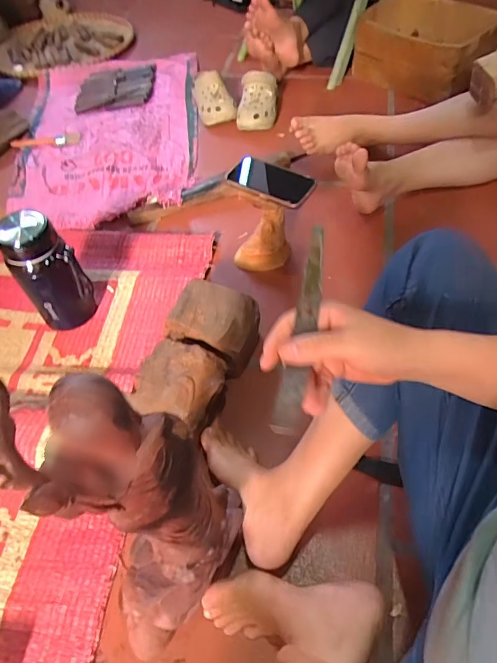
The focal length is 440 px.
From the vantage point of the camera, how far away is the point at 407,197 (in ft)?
3.175

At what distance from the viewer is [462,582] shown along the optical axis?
0.333 m

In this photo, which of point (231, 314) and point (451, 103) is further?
point (451, 103)

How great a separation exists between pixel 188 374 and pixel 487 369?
412 millimetres

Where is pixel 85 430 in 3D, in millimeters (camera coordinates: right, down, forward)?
(-99, 60, 269)

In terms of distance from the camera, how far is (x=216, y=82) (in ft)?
3.720

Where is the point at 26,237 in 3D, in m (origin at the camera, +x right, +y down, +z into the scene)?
(-0.335, -0.142, 0.671)

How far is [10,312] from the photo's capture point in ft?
2.758

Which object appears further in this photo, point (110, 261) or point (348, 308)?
point (110, 261)

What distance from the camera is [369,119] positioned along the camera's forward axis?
0.976 metres

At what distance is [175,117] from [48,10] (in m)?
0.872

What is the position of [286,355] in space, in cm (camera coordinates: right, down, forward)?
(2.9, 1.9, 34.5)

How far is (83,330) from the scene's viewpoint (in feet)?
2.658

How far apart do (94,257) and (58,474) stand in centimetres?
70.8

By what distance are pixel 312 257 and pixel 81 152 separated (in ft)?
3.171

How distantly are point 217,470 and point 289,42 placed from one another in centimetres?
108.9

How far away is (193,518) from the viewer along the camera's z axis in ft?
1.298

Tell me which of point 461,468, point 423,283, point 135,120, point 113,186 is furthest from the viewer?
point 135,120

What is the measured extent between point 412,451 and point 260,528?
7.86 inches

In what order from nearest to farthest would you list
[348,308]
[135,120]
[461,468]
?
[348,308] → [461,468] → [135,120]

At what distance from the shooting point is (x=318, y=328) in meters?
0.357

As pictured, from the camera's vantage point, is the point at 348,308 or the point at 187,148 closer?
the point at 348,308

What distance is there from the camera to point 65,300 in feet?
2.522
